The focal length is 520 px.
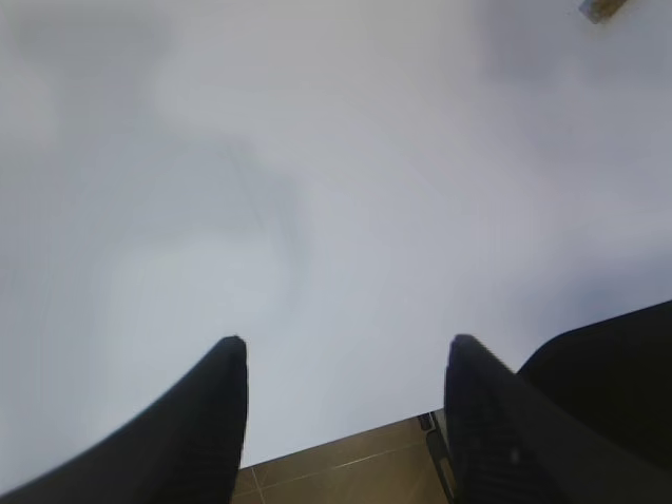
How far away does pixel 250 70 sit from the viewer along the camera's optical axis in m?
0.324

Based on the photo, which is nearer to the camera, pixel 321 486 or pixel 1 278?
pixel 1 278

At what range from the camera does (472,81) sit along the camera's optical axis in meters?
0.318

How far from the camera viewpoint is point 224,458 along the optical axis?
10.1 centimetres

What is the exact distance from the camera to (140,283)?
0.343 meters

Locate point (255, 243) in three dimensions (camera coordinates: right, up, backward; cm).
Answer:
(-5.2, 0.6, -33.6)

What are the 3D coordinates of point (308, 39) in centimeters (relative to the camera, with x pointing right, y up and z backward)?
(-1.7, 13.2, -32.0)

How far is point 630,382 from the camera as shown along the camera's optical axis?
0.335 m

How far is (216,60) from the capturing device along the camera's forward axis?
324 millimetres

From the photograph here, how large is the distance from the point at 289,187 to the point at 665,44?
243 mm

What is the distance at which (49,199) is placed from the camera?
1.114 ft

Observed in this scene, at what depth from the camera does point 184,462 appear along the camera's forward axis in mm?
77

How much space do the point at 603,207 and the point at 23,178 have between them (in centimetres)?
36.9

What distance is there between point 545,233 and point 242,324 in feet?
0.665

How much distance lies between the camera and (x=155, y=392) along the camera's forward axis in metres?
0.352

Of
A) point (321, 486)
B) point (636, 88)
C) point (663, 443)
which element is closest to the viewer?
point (636, 88)

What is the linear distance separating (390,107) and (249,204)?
0.109 m

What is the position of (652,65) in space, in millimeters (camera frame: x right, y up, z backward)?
(191, 112, -312)

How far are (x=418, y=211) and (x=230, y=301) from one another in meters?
0.135

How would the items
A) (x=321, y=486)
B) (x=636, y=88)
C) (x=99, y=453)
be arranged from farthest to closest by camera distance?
(x=321, y=486) → (x=636, y=88) → (x=99, y=453)

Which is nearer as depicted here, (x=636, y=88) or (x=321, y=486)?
(x=636, y=88)

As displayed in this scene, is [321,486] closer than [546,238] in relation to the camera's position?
No

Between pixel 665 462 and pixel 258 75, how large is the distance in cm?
35.8
